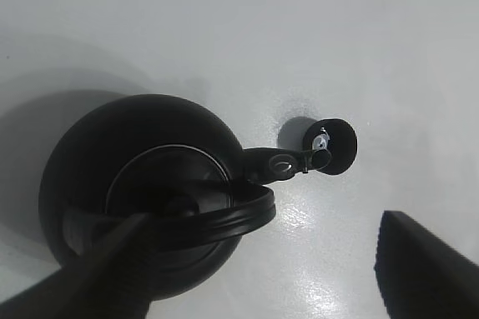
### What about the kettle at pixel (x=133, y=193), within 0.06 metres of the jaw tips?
No.

